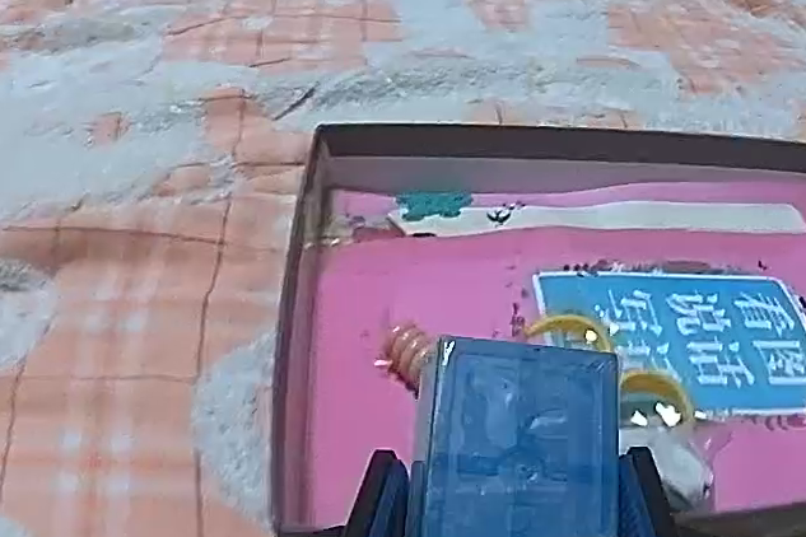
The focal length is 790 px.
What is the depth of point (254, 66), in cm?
49.3
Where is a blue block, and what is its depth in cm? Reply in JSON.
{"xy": [517, 428], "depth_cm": 11.3}
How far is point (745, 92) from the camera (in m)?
0.553
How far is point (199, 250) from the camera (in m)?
0.332
